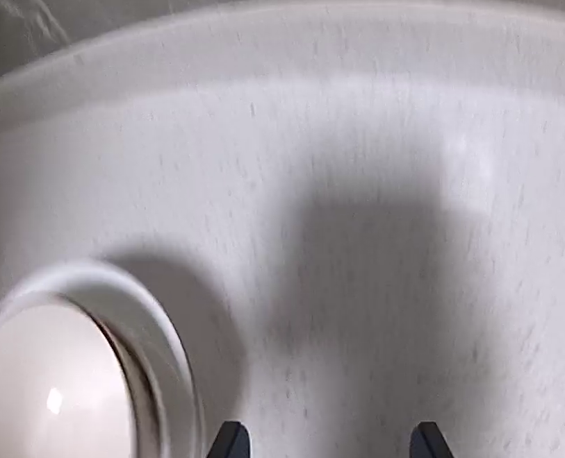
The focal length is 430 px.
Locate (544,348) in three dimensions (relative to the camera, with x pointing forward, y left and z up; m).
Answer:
(0.171, -0.125, -0.052)

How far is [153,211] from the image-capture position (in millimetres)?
272

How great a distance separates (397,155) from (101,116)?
0.255 m

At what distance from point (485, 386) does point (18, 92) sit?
0.451m

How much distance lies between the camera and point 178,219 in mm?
262

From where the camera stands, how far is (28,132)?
0.383 m

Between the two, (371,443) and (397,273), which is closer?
(371,443)

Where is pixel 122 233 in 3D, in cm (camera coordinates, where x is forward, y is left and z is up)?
(27.2, 10.6, 0.1)

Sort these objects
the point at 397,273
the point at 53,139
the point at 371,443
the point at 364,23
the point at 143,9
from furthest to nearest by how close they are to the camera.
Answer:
the point at 53,139 > the point at 143,9 > the point at 364,23 > the point at 397,273 > the point at 371,443

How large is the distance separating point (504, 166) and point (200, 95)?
221 mm

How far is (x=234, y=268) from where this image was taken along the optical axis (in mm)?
235

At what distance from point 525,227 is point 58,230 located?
1.028ft

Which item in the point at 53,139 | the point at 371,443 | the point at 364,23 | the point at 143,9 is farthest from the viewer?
the point at 53,139

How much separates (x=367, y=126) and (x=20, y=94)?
332mm

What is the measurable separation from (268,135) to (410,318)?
0.149 metres

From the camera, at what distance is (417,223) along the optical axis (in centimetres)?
21.9

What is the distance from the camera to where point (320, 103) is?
0.279 metres

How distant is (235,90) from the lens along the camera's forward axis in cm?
30.8

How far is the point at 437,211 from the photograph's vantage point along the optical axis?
8.65 inches

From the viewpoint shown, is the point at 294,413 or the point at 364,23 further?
the point at 364,23

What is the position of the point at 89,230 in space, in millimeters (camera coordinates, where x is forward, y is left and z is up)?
(283, 137, 5)

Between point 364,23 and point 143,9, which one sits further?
point 143,9

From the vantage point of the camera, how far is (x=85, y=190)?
1.001 ft
